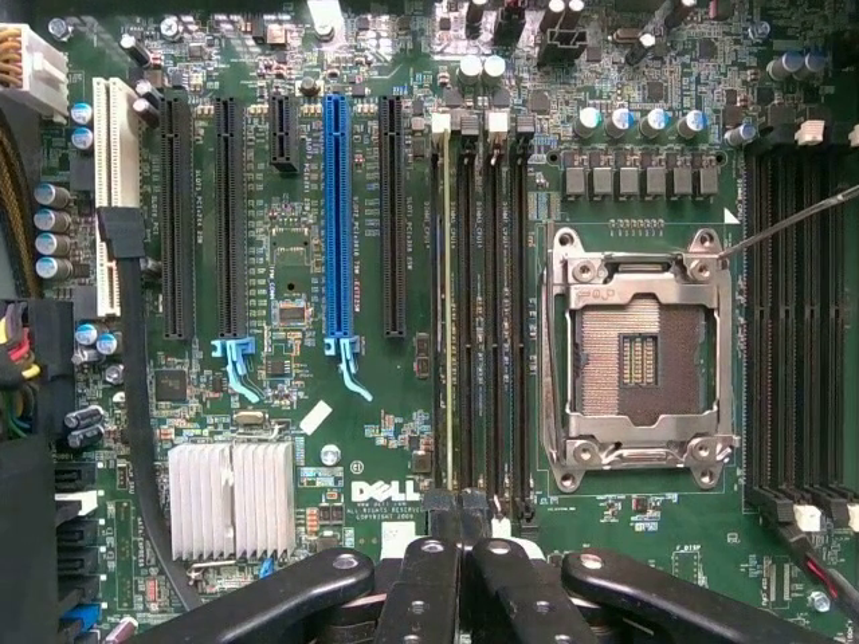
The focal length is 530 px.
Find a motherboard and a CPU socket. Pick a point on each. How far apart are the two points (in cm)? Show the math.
Motherboard: pixel (439, 224), depth ≈ 20.3 cm
CPU socket: pixel (636, 332), depth ≈ 20.4 cm
Difference in the image plane ≈ 8.7 cm
Depth difference = 20.4 − 20.3 = 0.1 cm
Total distance = √(difference in the image plane² + depth difference²) = √(8.7² + 0.1²) = 8.7 cm
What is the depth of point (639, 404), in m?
0.205
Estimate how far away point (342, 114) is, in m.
0.195
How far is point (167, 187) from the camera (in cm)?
19.5
